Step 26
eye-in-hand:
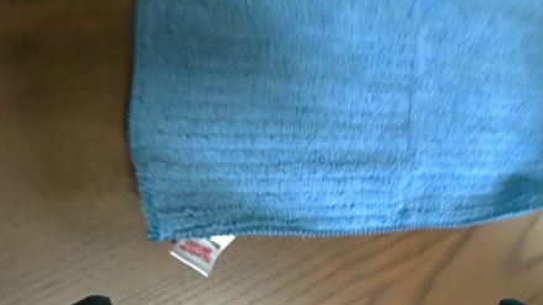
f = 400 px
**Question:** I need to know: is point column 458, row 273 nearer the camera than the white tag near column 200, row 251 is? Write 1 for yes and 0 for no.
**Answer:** 0

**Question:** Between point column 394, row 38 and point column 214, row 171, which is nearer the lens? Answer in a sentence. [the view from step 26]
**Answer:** Of point column 394, row 38 and point column 214, row 171, the one nearer the lens is point column 214, row 171.

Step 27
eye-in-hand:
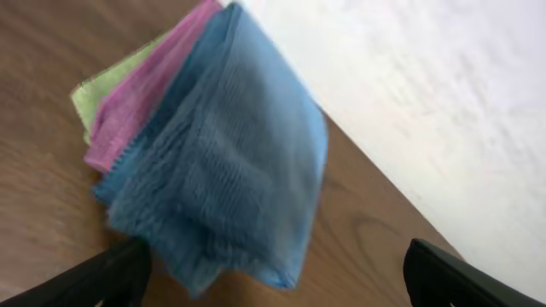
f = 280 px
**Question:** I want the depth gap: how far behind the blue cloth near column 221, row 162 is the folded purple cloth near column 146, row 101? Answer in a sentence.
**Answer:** How much farther the folded purple cloth near column 146, row 101 is than the blue cloth near column 221, row 162 from the camera: 2.5cm.

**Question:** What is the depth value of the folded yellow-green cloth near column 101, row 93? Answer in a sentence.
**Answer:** Along the camera's viewing axis, the folded yellow-green cloth near column 101, row 93 is 17.9cm out.

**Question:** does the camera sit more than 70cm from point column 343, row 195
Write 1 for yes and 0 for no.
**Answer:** 0

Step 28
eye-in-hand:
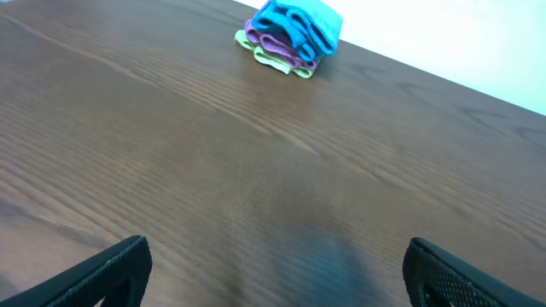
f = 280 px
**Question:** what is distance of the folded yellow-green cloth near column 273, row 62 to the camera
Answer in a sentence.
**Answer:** The camera sees the folded yellow-green cloth near column 273, row 62 at a depth of 42.3cm.

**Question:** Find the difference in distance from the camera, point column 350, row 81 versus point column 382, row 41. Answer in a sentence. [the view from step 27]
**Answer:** The depth gap between point column 382, row 41 and the farther point column 350, row 81 is 5.1cm.

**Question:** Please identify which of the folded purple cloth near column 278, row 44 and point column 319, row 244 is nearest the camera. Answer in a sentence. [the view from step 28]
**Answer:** Weighing the folded purple cloth near column 278, row 44 against point column 319, row 244 for camera distance, the nearer is point column 319, row 244.

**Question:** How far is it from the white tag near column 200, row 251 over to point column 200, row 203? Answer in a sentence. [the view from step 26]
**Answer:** The 3D distance between the white tag near column 200, row 251 and point column 200, row 203 comes to 2.4cm.

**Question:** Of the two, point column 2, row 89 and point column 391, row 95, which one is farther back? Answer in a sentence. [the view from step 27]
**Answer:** Depth comparison of point column 2, row 89 and point column 391, row 95: the farther is point column 391, row 95.

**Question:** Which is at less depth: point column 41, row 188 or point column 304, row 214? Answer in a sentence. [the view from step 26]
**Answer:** Looking at point column 41, row 188 and point column 304, row 214, the camera sits closer to point column 41, row 188.

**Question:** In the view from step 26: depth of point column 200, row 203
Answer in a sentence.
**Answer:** Seen from the camera, point column 200, row 203 lies at a depth of 18.1cm.

